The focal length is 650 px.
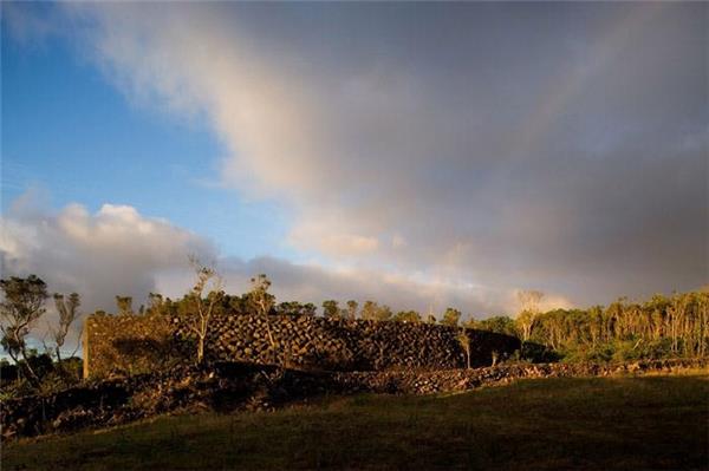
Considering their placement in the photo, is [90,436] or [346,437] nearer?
[346,437]

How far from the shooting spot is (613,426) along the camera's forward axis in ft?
45.6

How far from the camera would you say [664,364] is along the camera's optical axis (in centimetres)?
2414

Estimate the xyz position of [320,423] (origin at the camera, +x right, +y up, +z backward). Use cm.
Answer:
(-83, -463, -1595)

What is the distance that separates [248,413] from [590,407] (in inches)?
377

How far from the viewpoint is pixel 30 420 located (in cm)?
1962

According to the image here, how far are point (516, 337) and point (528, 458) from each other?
29.5 m

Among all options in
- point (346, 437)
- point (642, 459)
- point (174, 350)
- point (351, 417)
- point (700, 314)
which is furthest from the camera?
point (700, 314)

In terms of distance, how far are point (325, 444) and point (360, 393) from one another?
10.4m

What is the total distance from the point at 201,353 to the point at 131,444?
13.0m

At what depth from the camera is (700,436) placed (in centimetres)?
1248

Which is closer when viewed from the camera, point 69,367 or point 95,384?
point 95,384

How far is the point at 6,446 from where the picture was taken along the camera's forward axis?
1756 cm

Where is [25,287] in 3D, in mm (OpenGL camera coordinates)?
(-14856, -2347, -29234)

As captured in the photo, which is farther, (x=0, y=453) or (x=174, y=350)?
(x=174, y=350)

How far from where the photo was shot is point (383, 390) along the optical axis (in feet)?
79.8

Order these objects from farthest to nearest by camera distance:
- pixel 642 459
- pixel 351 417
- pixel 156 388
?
pixel 156 388 > pixel 351 417 > pixel 642 459

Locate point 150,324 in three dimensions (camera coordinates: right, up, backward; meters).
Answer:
(-9.14, -3.98, -29.05)

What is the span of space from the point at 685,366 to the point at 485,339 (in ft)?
42.5

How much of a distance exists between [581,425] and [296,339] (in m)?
17.9

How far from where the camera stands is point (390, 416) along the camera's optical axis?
17.0 metres

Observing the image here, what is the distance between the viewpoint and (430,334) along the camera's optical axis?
3334cm

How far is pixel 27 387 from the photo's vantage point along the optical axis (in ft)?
88.7
